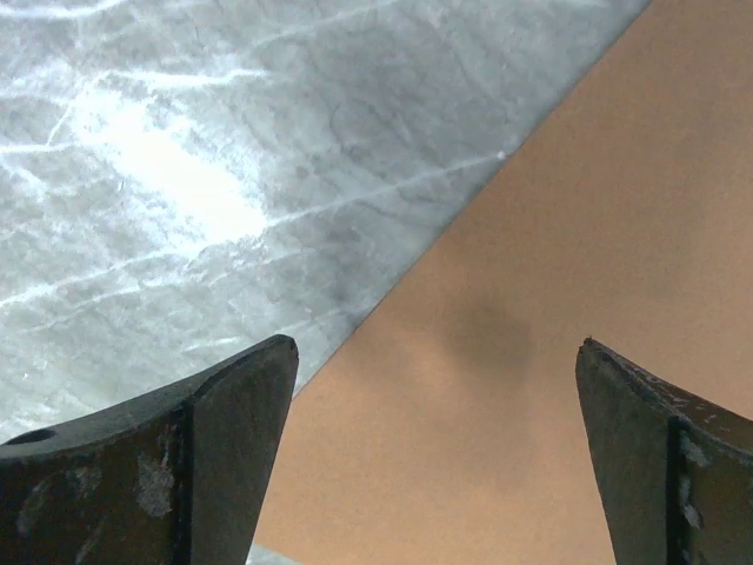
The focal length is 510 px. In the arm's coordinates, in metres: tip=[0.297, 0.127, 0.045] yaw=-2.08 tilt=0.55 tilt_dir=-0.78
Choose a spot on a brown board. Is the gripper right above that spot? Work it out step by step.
Brown board: pixel (710, 224)
Spot straight below the gripper: (421, 300)
Gap right in the picture ≈ 0.106 m
Gap up in the picture ≈ 0.026 m
Picture right, in the arm's axes = (cos(yaw), sin(yaw)) = (cos(-2.08), sin(-2.08)) = (-0.487, -0.873)
Picture up, in the arm's axes = (-sin(yaw), cos(yaw)) = (0.873, -0.487)
Move = gap right × picture right + gap up × picture up = 0.106 × (-0.487, -0.873) + 0.026 × (0.873, -0.487) = (-0.029, -0.105) m
Goal = tip + move = (0.297, 0.127) + (-0.029, -0.105) = (0.268, 0.022) m
Distance to move = √((-0.029)² + (-0.105)²) = 0.109 m
Lined up (within 0.02 m)? 0.109 ≥ 0.02, so no
